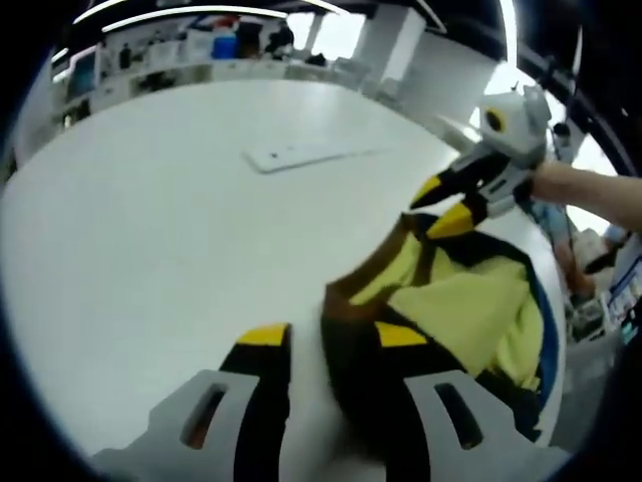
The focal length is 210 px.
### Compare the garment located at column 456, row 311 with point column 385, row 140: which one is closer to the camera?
The garment located at column 456, row 311.

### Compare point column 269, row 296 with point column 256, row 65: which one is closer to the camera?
Point column 269, row 296.

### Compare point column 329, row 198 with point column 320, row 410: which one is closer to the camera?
Point column 320, row 410.

